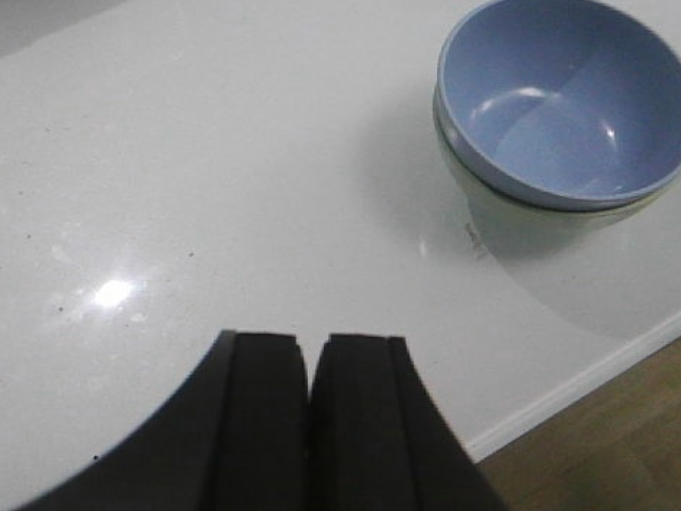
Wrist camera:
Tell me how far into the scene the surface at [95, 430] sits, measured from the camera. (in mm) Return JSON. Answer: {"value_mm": 364}
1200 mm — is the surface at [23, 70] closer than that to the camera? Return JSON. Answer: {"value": true}
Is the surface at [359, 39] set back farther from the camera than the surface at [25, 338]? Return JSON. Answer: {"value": true}
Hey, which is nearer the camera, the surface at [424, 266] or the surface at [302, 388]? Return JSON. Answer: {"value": "surface at [302, 388]"}
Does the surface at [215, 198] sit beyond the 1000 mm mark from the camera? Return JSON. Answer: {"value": false}
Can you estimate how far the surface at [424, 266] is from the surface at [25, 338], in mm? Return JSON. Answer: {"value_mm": 223}
